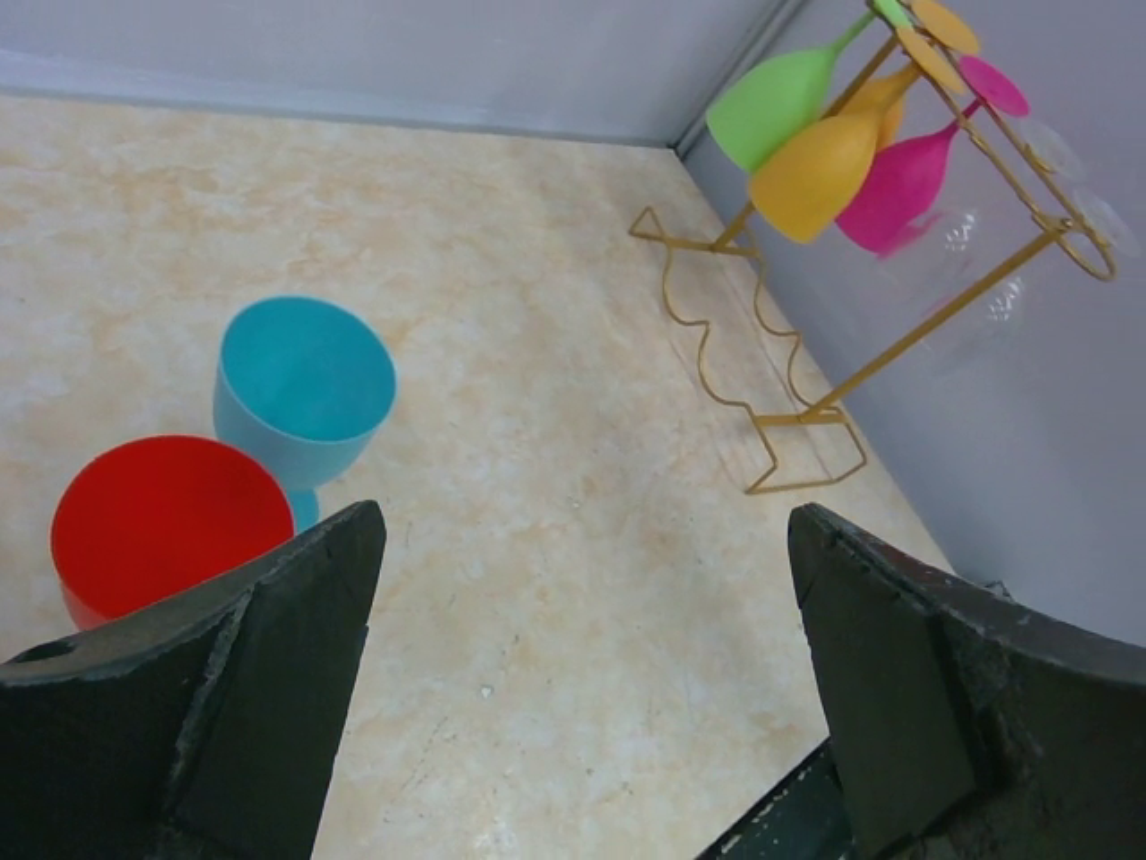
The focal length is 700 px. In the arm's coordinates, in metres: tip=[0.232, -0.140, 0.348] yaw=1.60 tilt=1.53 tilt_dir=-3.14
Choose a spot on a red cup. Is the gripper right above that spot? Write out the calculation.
Red cup: pixel (165, 511)
Spot straight below the gripper: (316, 787)
Gap right in the image: about -0.105 m
Gap up in the image: about 0.075 m
Image right, in the arm's axes = (cos(yaw), sin(yaw)) = (cos(1.60), sin(1.60)) = (-0.029, 1.000)
Image up, in the arm's axes = (-sin(yaw), cos(yaw)) = (-1.000, -0.029)
Move = gap right * image right + gap up * image up = -0.105 * (-0.029, 1.000) + 0.075 * (-1.000, -0.029) = (-0.072, -0.107) m
New position = tip + move = (0.232, -0.140) + (-0.072, -0.107) = (0.160, -0.247) m
Distance to move = sqrt((-0.072)^2 + (-0.107)^2) = 0.129 m
Lined up (within 0.02 m)? 0.129 >= 0.02, so no
